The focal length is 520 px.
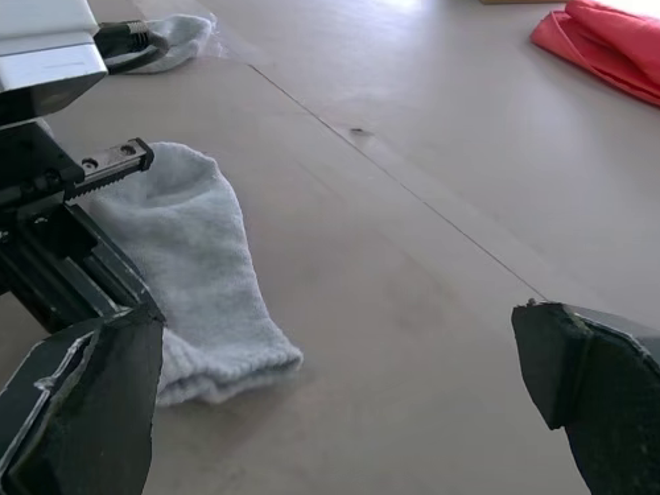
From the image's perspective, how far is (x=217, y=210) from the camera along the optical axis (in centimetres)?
24.1

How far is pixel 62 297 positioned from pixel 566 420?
147mm

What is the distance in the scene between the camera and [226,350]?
0.197 m

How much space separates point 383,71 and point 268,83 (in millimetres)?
85

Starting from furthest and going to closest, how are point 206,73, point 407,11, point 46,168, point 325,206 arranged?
1. point 407,11
2. point 206,73
3. point 325,206
4. point 46,168

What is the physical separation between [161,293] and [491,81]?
285mm

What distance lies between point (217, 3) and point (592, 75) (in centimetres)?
32.6

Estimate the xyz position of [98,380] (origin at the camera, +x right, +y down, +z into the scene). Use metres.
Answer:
(-0.032, 0.018, 0.068)

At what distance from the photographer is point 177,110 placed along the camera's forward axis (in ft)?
1.113

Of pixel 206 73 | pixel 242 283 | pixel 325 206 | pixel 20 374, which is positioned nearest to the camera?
pixel 20 374

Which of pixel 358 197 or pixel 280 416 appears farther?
pixel 358 197

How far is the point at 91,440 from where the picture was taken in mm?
64

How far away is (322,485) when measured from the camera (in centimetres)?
16.7

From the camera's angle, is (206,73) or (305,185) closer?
(305,185)

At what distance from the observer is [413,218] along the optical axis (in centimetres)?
26.7

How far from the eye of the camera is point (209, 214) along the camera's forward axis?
0.240m

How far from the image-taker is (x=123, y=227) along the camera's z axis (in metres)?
0.233

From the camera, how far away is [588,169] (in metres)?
0.303

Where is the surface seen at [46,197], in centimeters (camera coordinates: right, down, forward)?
(-9.8, -1.7, 17.1)

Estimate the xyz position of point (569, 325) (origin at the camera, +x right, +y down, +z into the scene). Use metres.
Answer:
(0.038, 0.012, 0.084)

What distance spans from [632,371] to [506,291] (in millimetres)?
165

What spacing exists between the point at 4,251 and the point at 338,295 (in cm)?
13.1

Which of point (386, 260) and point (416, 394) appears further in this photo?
point (386, 260)
